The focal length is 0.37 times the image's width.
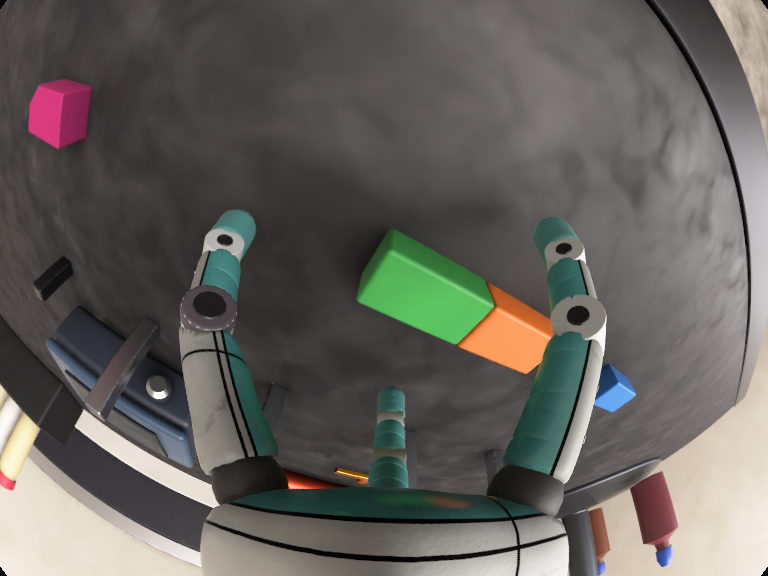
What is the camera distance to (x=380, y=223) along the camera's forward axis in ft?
0.406

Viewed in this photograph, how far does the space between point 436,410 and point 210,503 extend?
1.377 meters

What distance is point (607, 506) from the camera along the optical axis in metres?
1.336

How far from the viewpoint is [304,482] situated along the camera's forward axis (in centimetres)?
33.9

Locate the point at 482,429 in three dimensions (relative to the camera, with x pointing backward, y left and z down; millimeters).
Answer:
(-236, -93, 133)

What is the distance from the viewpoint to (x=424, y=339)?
165mm

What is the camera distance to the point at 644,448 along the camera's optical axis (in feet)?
1.192

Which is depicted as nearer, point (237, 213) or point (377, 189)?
point (237, 213)

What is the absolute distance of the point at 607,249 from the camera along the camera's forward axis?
0.399 feet

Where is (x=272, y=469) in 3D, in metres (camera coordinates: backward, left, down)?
(-0.044, 0.021, 0.034)

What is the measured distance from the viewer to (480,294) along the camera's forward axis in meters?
0.120

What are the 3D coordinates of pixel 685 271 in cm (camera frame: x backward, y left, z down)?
(-12.2, -21.6, -1.2)

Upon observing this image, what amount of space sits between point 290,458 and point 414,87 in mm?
399

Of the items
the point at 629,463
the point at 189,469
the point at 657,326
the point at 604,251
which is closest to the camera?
the point at 604,251

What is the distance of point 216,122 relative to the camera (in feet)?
0.315

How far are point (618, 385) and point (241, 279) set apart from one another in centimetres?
27.5

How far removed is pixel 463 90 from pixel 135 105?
158mm

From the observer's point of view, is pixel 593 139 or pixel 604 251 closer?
pixel 593 139

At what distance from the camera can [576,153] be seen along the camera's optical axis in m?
0.096

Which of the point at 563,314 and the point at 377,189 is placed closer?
the point at 563,314

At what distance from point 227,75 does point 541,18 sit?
5.11 inches

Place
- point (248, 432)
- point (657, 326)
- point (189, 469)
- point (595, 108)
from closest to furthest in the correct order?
point (248, 432) → point (595, 108) → point (657, 326) → point (189, 469)
